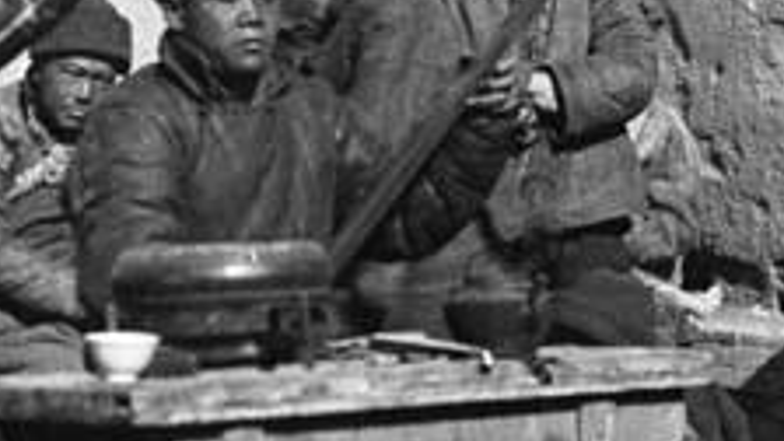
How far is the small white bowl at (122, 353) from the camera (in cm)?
436.3
